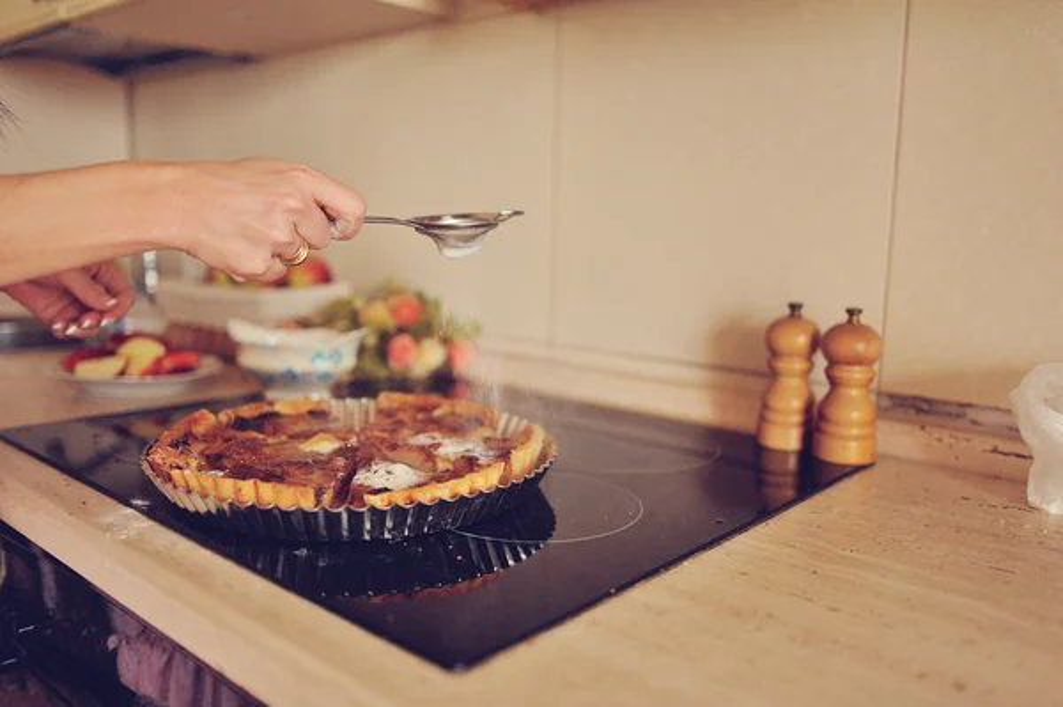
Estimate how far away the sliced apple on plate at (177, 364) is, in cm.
126.4
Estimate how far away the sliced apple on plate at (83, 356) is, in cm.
126.4
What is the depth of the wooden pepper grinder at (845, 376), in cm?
88.7
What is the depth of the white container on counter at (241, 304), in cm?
150.0
